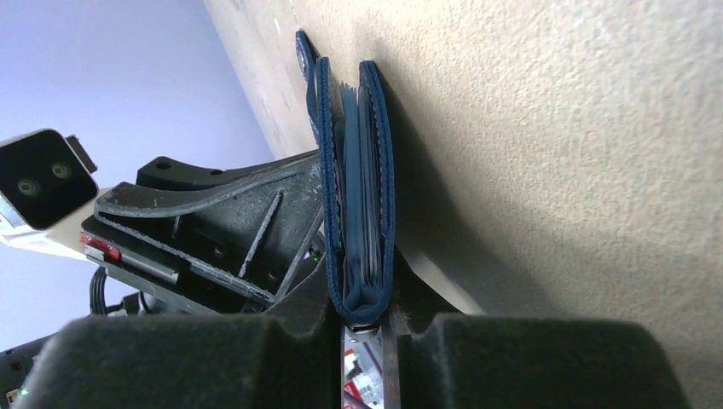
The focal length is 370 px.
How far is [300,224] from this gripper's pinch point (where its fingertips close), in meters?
0.044

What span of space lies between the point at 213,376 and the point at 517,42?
2.49 inches

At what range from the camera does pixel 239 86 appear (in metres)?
0.626

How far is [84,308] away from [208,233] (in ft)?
2.072

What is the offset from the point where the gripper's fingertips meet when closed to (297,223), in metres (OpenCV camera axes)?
(-0.033, -0.009, 0.029)

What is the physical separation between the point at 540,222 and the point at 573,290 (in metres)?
0.016

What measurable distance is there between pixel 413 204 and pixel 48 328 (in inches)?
30.42

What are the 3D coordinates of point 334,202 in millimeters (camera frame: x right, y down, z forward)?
(-9, -2, 94)

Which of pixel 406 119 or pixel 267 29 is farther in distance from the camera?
pixel 267 29

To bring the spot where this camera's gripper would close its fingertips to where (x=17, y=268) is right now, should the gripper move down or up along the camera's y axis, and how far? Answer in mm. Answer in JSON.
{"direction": "down", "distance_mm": 77}

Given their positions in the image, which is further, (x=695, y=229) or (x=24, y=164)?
(x=24, y=164)

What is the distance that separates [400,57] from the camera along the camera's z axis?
97 millimetres

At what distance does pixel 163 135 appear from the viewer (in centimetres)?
60.4

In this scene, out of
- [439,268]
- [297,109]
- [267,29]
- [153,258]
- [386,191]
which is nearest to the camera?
[386,191]

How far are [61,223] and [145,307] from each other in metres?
0.062

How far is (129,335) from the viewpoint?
0.033m

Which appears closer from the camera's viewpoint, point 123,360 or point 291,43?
point 123,360

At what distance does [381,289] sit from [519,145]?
0.048 m

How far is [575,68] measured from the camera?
0.174ft

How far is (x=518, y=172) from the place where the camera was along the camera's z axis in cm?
7.5

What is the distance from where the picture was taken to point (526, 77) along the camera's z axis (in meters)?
0.062

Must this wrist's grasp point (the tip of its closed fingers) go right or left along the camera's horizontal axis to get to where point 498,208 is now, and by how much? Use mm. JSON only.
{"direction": "right", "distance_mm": 32}

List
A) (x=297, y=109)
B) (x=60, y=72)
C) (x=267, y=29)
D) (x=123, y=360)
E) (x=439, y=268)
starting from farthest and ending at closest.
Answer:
(x=60, y=72) → (x=297, y=109) → (x=267, y=29) → (x=439, y=268) → (x=123, y=360)

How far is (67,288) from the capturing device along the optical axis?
61.7 cm

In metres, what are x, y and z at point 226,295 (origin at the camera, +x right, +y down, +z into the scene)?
(-0.073, 0.043, 0.189)

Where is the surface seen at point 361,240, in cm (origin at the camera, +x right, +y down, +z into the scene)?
(-0.2, 0.8, 9.4)

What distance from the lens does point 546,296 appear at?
3.38 inches
